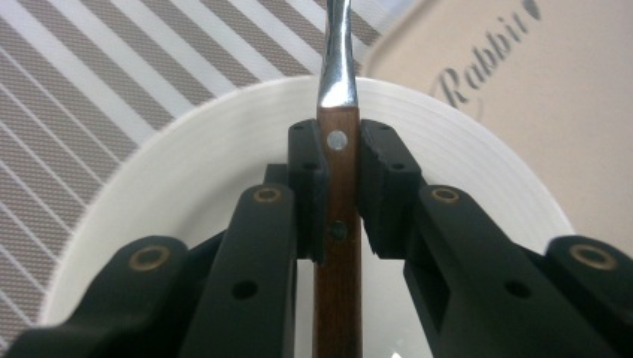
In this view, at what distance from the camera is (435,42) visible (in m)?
0.18

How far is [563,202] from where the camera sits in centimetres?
16.9

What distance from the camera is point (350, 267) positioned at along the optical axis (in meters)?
0.10

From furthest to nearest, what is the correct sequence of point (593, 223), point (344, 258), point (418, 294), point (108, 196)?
1. point (593, 223)
2. point (108, 196)
3. point (344, 258)
4. point (418, 294)

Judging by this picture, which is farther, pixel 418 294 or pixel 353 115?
pixel 353 115

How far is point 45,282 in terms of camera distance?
147mm

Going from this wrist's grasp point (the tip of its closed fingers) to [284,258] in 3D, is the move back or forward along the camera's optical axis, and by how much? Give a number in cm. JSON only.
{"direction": "back", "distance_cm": 4.7}

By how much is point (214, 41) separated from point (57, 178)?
104 mm

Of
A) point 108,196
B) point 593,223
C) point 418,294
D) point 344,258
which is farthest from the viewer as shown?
point 593,223

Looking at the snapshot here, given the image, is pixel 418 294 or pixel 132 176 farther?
pixel 132 176

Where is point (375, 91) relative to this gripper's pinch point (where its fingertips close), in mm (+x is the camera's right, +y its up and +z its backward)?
(21, 33, -31)

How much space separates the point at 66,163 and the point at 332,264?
0.14 m

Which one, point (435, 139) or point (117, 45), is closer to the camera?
point (435, 139)

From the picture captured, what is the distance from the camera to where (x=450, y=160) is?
140mm

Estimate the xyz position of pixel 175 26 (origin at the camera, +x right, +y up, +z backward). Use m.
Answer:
(-0.077, 0.084, -0.176)

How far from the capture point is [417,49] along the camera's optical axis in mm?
180

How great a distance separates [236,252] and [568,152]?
7.50 inches

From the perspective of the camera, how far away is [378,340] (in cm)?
14.8

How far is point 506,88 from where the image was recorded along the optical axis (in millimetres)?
180

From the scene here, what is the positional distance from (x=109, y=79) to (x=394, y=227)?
0.17 m

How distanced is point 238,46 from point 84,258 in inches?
4.89

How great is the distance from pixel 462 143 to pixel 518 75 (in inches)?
3.14

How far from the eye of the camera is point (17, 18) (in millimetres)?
169

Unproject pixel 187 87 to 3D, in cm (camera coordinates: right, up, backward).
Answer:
(-6.8, 4.8, -16.9)

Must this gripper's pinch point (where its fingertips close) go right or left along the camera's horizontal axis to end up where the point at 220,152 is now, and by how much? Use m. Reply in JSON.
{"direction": "left", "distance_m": 0.044}

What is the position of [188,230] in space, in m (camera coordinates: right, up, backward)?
(-0.054, -0.021, -0.136)

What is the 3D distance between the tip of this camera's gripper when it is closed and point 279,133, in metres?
0.04
